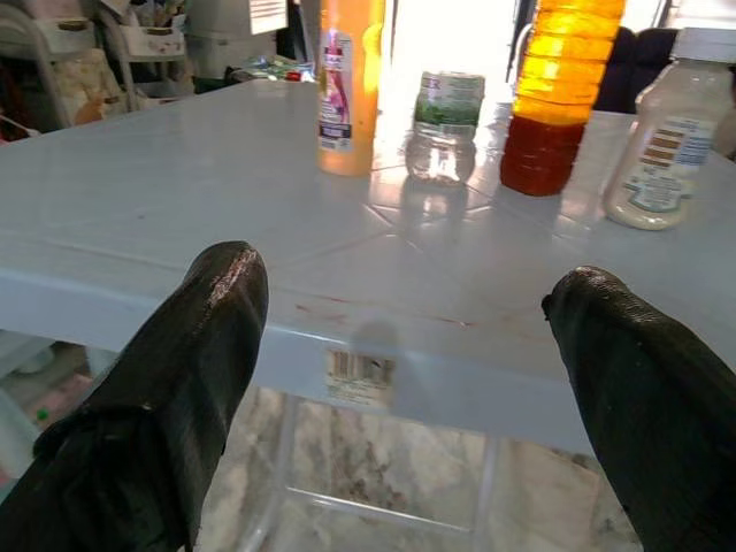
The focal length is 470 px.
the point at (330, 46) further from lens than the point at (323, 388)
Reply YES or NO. YES.
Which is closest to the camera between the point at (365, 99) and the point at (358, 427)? The point at (365, 99).
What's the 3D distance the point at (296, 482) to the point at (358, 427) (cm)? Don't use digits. Twenty-one centimetres.
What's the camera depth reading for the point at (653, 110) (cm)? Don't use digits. Thirty-two centimetres.
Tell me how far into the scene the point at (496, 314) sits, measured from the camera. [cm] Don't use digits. Twenty-three centimetres.
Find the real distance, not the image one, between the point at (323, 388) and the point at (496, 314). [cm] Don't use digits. Nine centimetres.
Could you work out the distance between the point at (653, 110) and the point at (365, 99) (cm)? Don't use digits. Twenty-one centimetres.
